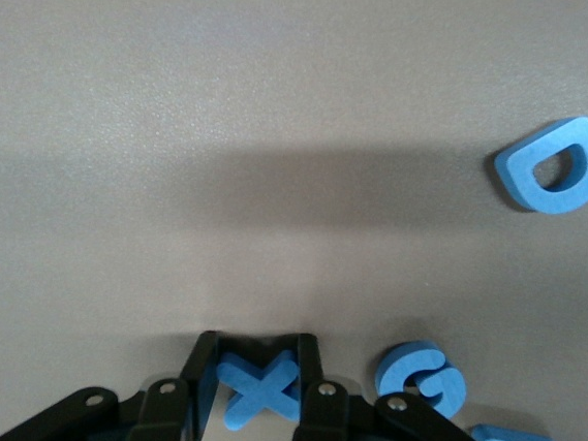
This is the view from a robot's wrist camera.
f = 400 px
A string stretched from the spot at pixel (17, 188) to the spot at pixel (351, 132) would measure 129 mm.
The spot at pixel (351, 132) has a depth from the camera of 148 mm.
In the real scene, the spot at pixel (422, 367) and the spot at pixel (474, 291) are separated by 36 mm, point to point.
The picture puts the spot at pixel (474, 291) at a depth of 158 mm.
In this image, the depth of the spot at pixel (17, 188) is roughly 150 mm.
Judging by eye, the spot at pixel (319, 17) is 141 mm from the camera.
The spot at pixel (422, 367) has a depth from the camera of 151 mm.
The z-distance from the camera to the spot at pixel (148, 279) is 156 mm.
